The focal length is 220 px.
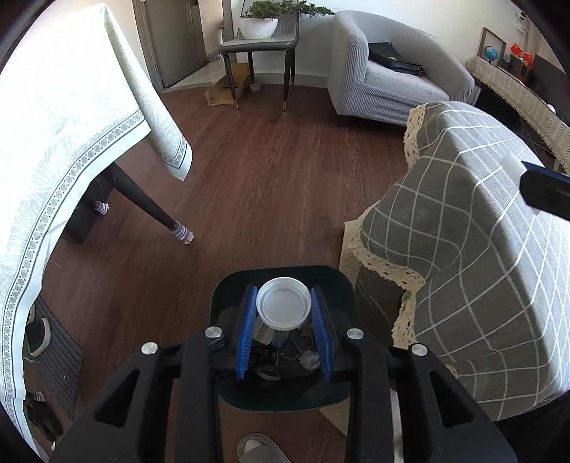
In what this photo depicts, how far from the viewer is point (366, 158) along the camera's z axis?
896mm

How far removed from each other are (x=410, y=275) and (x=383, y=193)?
62.8 cm

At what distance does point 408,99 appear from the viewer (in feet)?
2.445

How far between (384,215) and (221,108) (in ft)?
4.322

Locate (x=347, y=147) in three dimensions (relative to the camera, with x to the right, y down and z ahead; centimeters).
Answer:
(30.0, -41.0, 93.0)

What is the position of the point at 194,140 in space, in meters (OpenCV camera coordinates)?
(-0.458, -0.490, 0.986)

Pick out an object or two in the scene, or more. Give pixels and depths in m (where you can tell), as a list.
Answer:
- grey armchair (392, 82): 0.697 m
- dark table leg (142, 199): 0.459 m
- dark trash bin (228, 289): 0.350 m
- pale green patterned tablecloth (71, 124)
- potted plant (258, 21)
- brown wooden floor (267, 177): 0.826 m

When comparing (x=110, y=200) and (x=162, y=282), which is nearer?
(x=162, y=282)

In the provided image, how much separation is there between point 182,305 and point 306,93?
1.433 m

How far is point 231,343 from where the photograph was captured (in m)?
0.073

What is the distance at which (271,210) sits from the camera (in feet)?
2.451

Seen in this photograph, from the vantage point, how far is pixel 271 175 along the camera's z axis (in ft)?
2.735

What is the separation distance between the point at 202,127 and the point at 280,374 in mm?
1200

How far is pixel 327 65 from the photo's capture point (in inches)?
45.43

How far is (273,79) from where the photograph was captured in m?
1.327

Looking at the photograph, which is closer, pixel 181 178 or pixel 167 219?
pixel 181 178

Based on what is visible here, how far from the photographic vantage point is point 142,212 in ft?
2.487

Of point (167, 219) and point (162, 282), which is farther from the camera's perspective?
point (162, 282)
